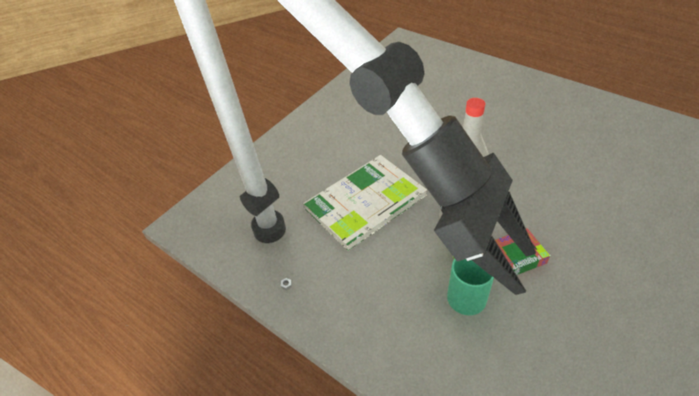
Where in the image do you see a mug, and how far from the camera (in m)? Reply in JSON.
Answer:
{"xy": [467, 294], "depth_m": 0.809}

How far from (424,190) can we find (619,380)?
0.496 meters

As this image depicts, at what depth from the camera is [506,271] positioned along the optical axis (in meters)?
0.494

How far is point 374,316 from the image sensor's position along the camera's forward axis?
871mm

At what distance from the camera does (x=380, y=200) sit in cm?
103.4

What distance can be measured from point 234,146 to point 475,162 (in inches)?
18.64

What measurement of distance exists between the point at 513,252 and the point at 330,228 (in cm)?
36.1

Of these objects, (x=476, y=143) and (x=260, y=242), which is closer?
(x=476, y=143)

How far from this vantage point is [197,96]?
9.120 feet

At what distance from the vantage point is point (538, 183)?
1.061 metres

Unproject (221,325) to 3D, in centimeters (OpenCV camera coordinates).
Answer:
(-47.7, 47.4, 178.4)

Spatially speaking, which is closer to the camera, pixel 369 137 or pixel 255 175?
pixel 255 175

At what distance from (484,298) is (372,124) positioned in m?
0.571

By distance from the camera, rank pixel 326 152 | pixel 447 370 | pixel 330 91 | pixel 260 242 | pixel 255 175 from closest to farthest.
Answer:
pixel 447 370 < pixel 255 175 < pixel 260 242 < pixel 326 152 < pixel 330 91

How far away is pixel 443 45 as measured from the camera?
4.800ft

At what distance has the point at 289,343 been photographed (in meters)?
0.866

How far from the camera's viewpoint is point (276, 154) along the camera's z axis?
118.0 cm

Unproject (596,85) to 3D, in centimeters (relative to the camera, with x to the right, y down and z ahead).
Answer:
(134.4, -61.2, 260.7)

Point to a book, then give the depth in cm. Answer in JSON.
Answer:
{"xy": [364, 201], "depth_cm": 103.4}
